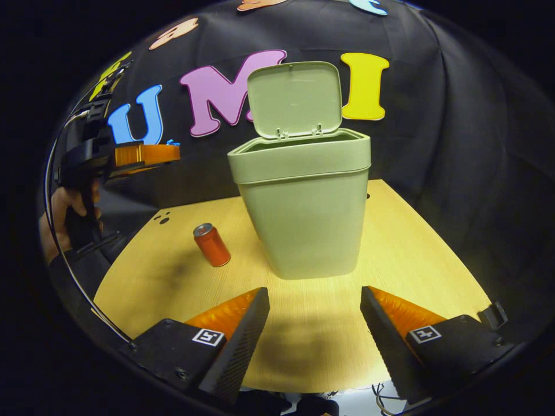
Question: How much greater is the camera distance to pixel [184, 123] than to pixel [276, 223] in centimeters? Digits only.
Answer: 26.3

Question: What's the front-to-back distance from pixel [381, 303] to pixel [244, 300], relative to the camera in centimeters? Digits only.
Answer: 2.6

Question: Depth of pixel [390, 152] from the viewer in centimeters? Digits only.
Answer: 56.9

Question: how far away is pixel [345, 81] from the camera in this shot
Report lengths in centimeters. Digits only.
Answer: 42.2

